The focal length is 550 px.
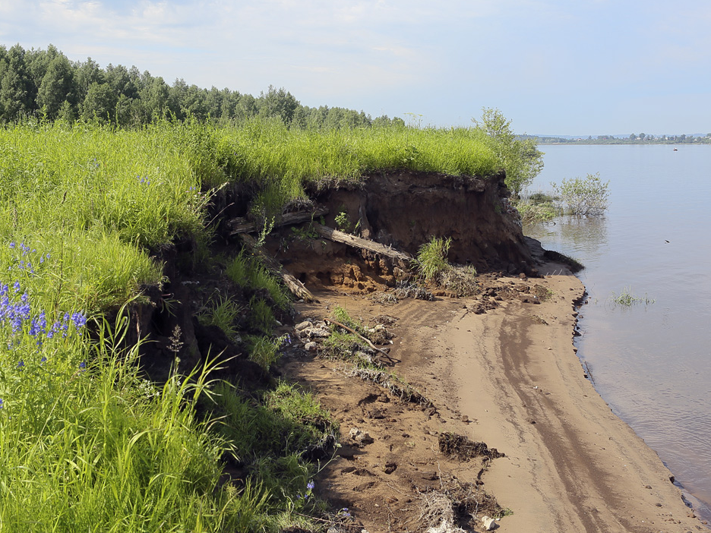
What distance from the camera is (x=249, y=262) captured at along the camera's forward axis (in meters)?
9.32

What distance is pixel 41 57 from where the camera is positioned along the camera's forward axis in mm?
34978

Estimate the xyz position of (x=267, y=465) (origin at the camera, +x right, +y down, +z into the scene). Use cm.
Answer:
(-80, 182, 504)

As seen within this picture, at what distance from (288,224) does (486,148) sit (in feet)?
24.9

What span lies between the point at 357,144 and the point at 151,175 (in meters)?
7.08

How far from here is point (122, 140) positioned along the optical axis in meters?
8.25

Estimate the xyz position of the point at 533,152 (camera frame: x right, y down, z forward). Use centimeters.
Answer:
(1009, -653, 3122)

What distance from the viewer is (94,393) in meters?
3.13

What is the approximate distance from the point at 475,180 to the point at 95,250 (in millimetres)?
11890

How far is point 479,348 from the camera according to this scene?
407 inches

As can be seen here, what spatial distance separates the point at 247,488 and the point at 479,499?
291cm

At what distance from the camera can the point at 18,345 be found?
2.92m

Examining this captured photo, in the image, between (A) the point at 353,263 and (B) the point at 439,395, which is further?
(A) the point at 353,263

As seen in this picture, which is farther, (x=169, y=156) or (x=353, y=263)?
(x=353, y=263)

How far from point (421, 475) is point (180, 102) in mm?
34803

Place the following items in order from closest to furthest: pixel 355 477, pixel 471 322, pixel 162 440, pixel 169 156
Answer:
pixel 162 440, pixel 355 477, pixel 169 156, pixel 471 322

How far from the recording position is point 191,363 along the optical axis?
17.2 ft

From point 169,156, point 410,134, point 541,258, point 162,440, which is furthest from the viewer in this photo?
point 541,258

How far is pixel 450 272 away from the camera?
43.2ft

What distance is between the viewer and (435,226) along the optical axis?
14.2 m

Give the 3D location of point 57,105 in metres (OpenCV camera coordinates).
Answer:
(-17.94, -9.68, 31.65)

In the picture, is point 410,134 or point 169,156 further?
point 410,134

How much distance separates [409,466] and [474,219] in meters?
10.1
